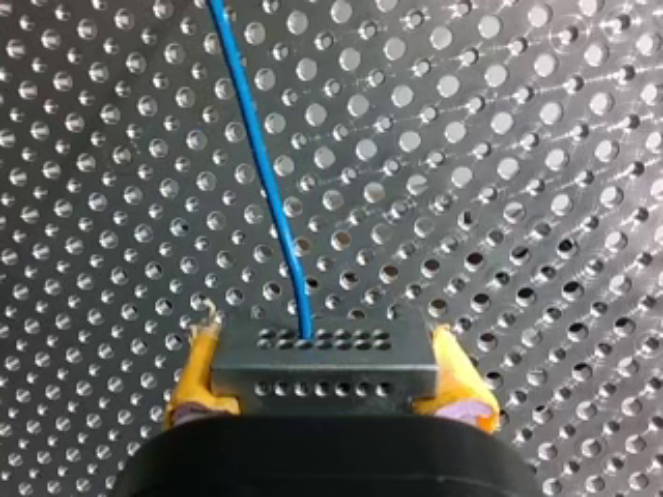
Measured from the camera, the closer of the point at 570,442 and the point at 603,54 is the point at 603,54.
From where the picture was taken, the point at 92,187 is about 31 cm away.
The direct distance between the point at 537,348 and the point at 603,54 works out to 13 cm.
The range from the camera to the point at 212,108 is 30 cm.
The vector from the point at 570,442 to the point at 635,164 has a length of 13 cm.
